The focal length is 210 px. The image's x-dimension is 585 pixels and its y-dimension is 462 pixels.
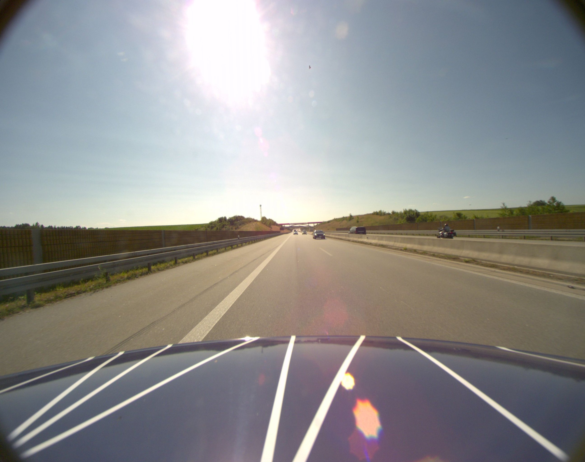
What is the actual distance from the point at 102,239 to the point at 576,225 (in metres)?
31.8

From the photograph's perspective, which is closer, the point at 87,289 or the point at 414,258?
the point at 87,289

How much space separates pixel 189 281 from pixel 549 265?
37.5 ft

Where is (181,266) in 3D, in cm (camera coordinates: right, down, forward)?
(-585, 172, 1072)

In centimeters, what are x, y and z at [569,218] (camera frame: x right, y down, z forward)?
(2286, -119, 1702)

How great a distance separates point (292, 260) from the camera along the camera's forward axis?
37.9 ft

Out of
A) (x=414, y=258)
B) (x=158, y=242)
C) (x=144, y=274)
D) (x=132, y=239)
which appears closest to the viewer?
(x=144, y=274)

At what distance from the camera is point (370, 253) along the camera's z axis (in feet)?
44.6

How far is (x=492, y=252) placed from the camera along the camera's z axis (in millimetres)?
7937

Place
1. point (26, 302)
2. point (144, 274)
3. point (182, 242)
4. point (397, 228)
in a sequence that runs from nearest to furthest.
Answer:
point (26, 302) < point (144, 274) < point (182, 242) < point (397, 228)

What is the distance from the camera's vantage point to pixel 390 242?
1647cm

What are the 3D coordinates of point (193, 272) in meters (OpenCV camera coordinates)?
(-4.37, 1.69, 8.93)

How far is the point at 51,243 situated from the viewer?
6724 millimetres

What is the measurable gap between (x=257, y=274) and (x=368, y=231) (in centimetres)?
2575

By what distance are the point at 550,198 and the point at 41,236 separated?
39.2 m

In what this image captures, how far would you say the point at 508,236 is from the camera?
22.0 metres

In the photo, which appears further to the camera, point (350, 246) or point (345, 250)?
point (350, 246)

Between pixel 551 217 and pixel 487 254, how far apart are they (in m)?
18.4

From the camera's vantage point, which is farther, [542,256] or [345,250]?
[345,250]

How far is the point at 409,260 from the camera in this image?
33.3 feet

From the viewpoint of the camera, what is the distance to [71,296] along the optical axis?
19.9 ft

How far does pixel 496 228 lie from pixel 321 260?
2476 cm

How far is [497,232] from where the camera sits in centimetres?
2139
